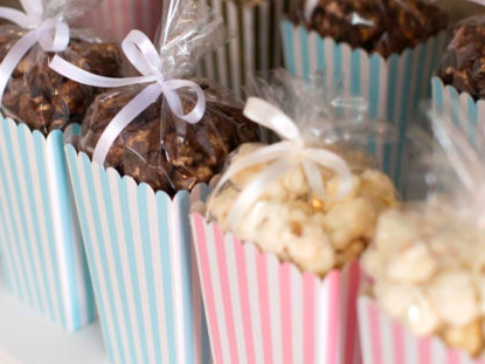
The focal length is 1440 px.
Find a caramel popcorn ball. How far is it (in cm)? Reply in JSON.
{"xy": [309, 214], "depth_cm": 66.5}
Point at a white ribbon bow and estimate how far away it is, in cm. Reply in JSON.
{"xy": [144, 97], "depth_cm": 73.4}
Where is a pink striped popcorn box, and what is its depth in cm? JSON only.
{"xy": [284, 358], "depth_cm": 67.5}
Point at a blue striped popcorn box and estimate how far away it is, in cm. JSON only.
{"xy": [145, 277], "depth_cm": 74.4}
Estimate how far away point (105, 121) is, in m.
0.743
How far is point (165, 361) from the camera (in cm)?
76.3
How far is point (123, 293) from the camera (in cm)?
76.5
